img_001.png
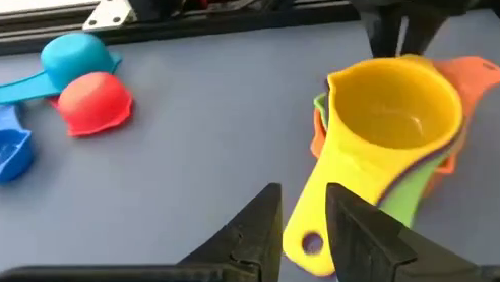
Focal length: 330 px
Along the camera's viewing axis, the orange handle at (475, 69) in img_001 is 19.0 centimetres out.
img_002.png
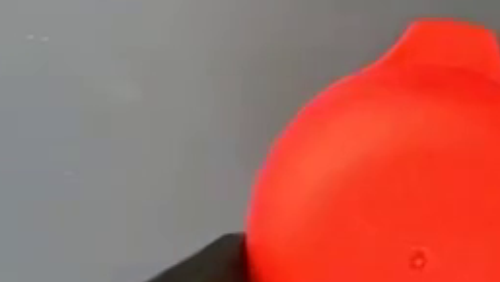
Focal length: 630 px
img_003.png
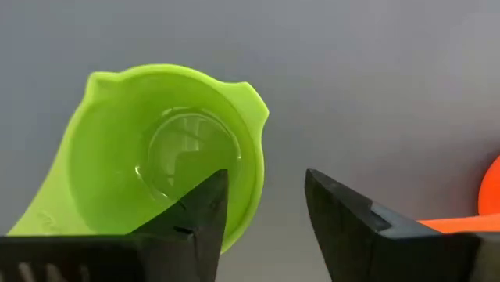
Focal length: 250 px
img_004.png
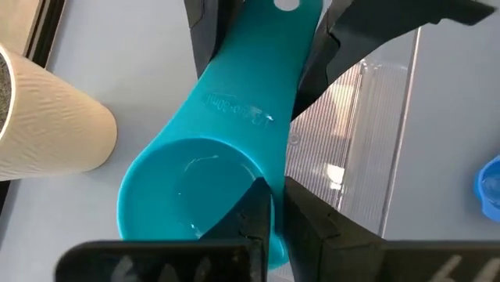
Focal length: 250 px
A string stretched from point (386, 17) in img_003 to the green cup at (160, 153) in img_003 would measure 15.1 centimetres.
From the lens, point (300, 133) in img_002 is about 9.6 centimetres away.
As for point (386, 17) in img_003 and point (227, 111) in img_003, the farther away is point (386, 17) in img_003.
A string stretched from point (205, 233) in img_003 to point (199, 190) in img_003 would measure 2.0 centimetres.
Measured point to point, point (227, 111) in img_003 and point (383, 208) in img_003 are 7.1 centimetres apart.
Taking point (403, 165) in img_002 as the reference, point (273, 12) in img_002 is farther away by 2.9 centimetres.
